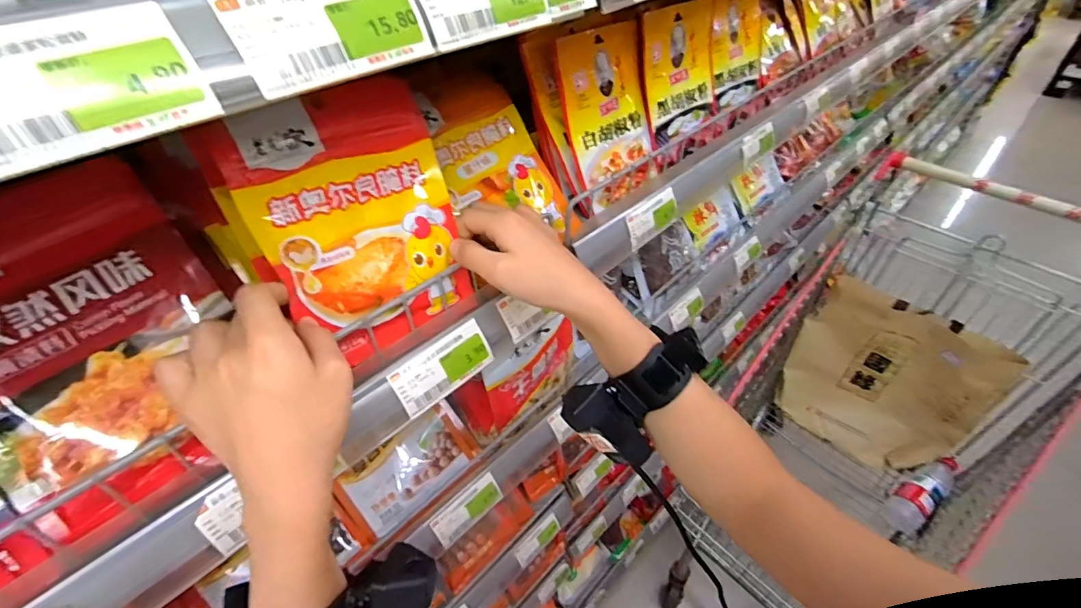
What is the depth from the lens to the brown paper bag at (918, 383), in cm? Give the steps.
Opposite edges: (796, 338), (978, 425)
Physical size across the view ≈ 45.3 cm
Apparent size = sqrt((978 - 796)^2 + (425 - 338)^2) = 202 px
Focal length ≈ 470 px
Depth = focal length * physical size / apparent size = 470 * 45.3 / 202 = 105.4 cm
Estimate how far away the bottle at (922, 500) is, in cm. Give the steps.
Opposite edges: (952, 457), (894, 528)
Physical size across the view ≈ 19.4 cm
Apparent size = sqrt((952 - 894)^2 + (528 - 457)^2) = 92 px
Depth = focal length * physical size / apparent size = 470 * 19.4 / 92 = 99.1 cm
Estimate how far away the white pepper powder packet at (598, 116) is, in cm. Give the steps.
Opposite edges: (592, 28), (615, 201)
Physical size across the view ≈ 16.8 cm
Apparent size = sqrt((615 - 592)^2 + (201 - 28)^2) = 175 px
Depth = focal length * physical size / apparent size = 470 * 16.8 / 175 = 45.1 cm
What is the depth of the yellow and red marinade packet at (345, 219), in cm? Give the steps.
Opposite edges: (274, 103), (395, 343)
Physical size across the view ≈ 17.6 cm
Apparent size = sqrt((395 - 274)^2 + (343 - 103)^2) = 269 px
Depth = focal length * physical size / apparent size = 470 * 17.6 / 269 = 30.8 cm
